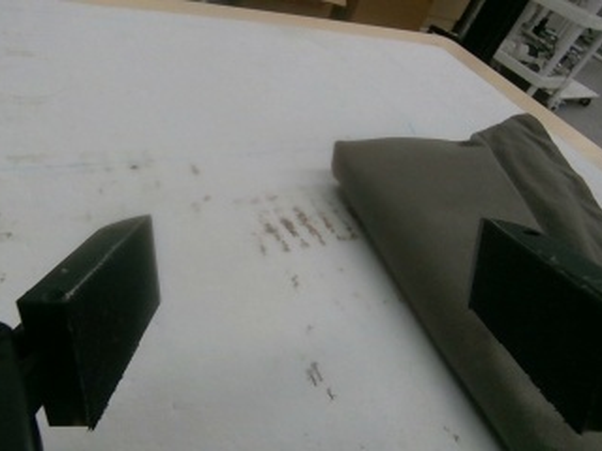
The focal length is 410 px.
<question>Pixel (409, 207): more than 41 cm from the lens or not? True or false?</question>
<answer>false</answer>
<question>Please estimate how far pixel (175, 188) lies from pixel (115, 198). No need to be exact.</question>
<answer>It comes to 3 cm.</answer>
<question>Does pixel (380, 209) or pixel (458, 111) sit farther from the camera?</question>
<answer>Pixel (458, 111), it's more distant.</answer>
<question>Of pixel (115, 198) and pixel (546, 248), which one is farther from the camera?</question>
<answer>The farther one is pixel (115, 198).</answer>
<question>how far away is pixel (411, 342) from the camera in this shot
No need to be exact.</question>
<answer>About 19 cm from the camera.</answer>
